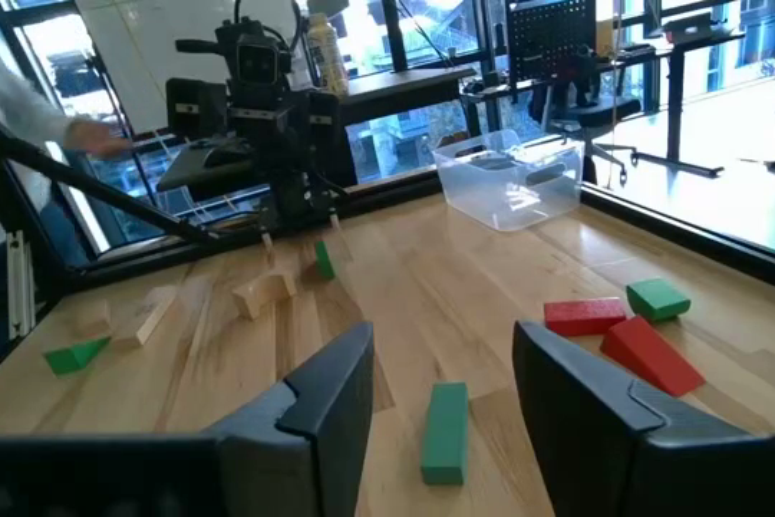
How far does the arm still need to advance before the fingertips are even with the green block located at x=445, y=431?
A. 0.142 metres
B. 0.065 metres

A

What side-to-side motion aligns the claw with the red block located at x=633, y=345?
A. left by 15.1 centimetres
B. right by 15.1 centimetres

B

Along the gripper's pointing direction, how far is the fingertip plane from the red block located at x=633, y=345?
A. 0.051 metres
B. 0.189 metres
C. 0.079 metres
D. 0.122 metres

B

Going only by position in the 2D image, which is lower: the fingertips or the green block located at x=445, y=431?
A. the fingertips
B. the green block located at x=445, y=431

B

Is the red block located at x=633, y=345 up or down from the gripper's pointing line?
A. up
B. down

B

